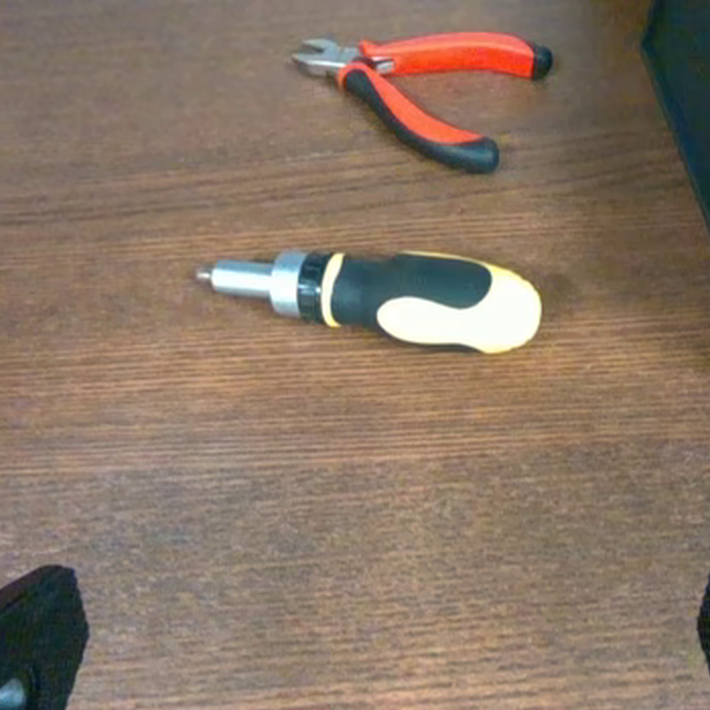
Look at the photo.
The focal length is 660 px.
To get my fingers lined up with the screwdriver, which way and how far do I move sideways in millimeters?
right: 10 mm
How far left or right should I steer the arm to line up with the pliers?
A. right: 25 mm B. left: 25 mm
A
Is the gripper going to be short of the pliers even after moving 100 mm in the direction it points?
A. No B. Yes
B
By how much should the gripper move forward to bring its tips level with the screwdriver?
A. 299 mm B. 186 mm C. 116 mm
C
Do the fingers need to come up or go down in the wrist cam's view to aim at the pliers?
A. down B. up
B
